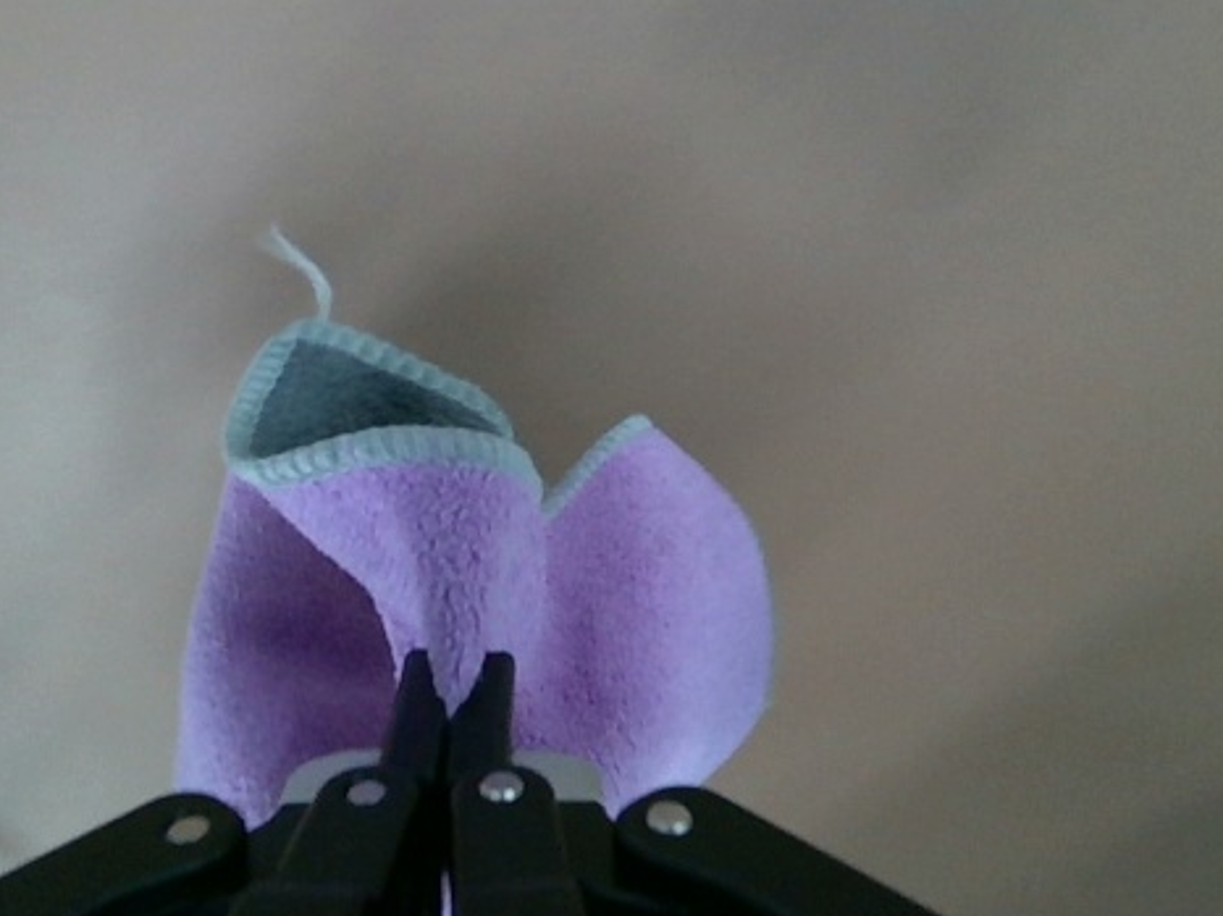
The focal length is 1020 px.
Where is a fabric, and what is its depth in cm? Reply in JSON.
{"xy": [392, 523], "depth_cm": 15.9}
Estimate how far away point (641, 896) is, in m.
0.10
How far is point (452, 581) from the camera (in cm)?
15.5
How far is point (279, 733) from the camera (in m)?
0.18
